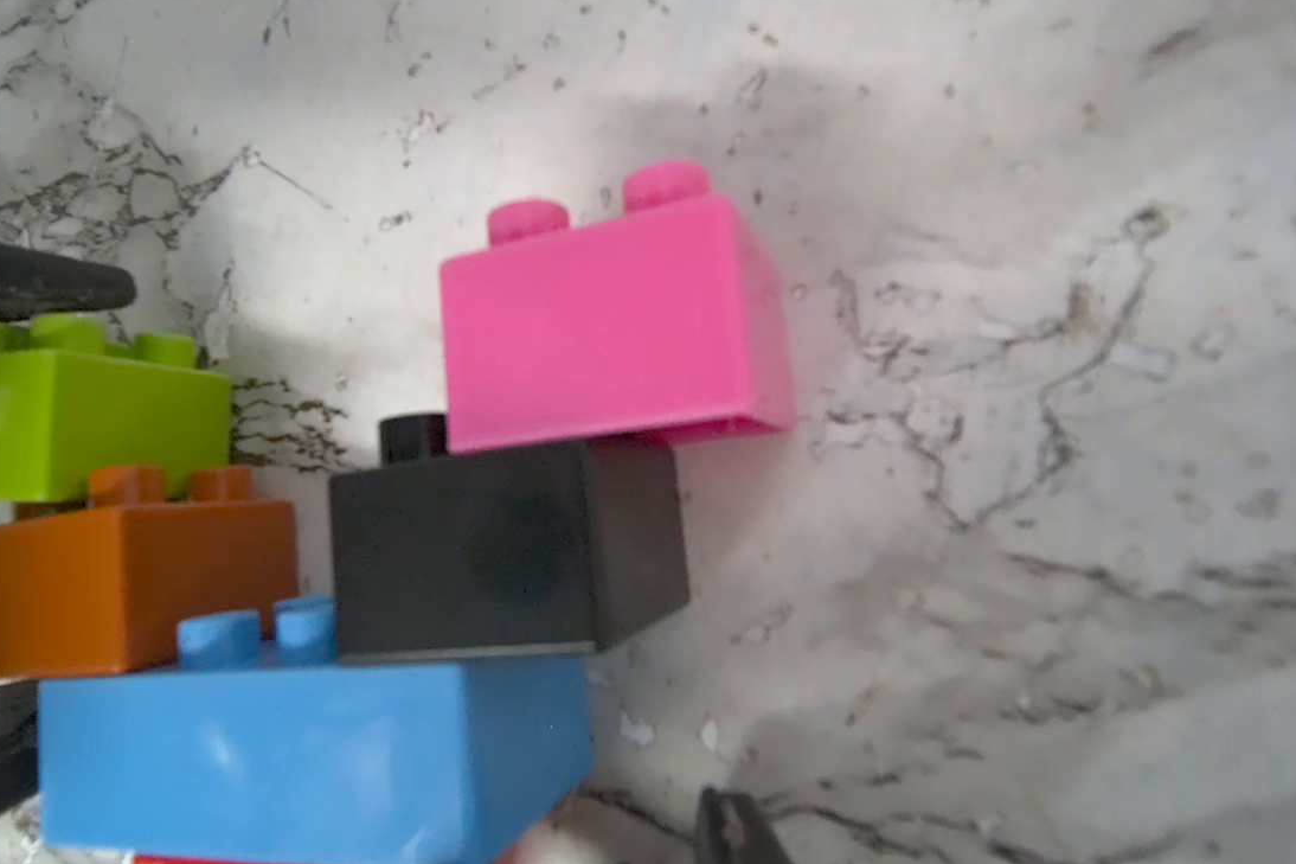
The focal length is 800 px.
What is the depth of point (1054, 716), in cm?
8.7
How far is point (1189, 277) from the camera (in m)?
0.085
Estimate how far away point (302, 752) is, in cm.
8.4
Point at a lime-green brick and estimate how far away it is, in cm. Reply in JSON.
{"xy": [52, 405], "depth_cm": 10.7}
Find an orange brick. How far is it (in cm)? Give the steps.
Location: (84, 588)
Edge pixels: (127, 468), (132, 669)
Size in the image = √((132 − 127)² + (669 − 468)²) = 201 px
True size ≈ 2.5 cm
Distance from the camera = focal length × true size ÷ size in the image = 800 × 2.5 ÷ 201 = 10.0 cm
